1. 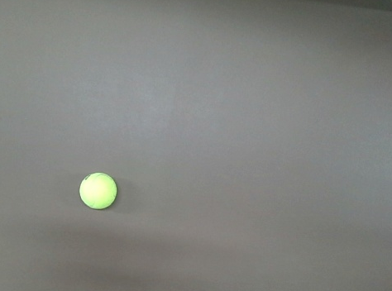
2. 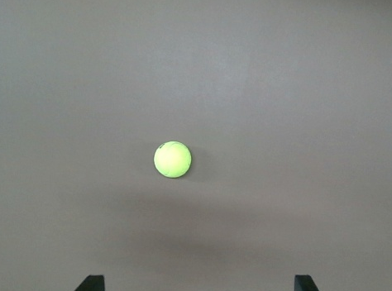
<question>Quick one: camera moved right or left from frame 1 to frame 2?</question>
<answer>left</answer>
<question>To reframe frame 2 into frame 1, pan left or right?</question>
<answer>right</answer>
